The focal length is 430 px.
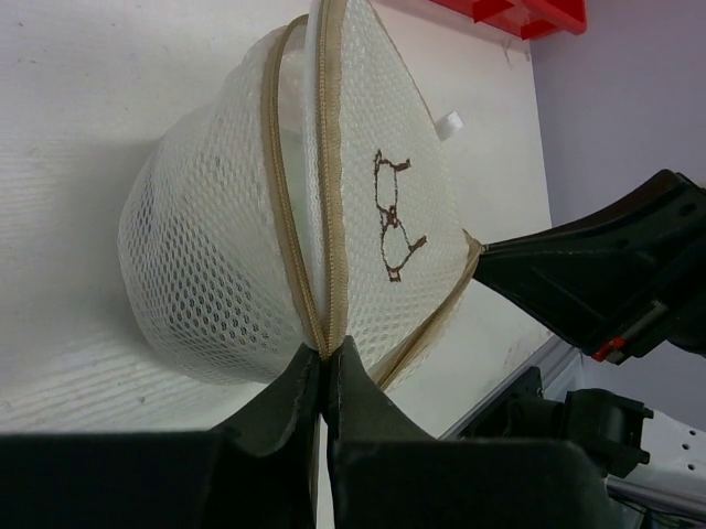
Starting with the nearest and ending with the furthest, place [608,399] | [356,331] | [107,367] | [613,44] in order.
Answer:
1. [356,331]
2. [107,367]
3. [608,399]
4. [613,44]

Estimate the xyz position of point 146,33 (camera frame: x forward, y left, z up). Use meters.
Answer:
(0.254, 0.128, 0.140)

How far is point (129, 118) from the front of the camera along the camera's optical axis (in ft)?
0.804

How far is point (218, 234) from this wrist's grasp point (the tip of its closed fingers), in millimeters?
55

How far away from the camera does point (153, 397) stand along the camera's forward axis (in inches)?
9.83

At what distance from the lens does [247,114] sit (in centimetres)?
14.3

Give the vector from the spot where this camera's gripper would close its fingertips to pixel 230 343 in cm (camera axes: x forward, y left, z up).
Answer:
(1.3, 4.1, -0.4)

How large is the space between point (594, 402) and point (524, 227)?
0.265m

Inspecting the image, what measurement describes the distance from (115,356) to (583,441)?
0.255 meters

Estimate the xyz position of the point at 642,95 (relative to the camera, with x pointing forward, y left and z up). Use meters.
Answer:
(0.632, -0.420, 0.257)

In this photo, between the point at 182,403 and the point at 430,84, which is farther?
the point at 430,84

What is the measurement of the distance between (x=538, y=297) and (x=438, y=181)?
0.096 meters

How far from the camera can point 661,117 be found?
2.044 feet

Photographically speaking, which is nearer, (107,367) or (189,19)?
(107,367)

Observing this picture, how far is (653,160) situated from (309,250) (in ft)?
2.311

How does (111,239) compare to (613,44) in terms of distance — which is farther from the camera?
(613,44)

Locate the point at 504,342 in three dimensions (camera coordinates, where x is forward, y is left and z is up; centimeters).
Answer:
(57.3, -19.3, -9.9)

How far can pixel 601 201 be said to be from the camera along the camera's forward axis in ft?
2.283

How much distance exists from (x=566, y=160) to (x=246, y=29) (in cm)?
59.5

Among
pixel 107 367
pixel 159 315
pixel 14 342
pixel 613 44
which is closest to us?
pixel 159 315

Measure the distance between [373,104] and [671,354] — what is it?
0.748 meters

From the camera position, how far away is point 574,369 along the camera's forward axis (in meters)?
0.752

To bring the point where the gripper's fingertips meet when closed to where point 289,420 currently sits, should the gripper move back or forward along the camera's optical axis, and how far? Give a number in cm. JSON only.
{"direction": "back", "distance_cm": 6.5}

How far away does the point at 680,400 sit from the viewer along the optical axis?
695 millimetres

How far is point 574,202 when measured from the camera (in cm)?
72.4

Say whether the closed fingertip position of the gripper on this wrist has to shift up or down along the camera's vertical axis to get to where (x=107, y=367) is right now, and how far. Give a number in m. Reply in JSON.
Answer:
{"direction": "down", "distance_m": 0.030}

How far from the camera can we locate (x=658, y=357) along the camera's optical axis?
0.704 m
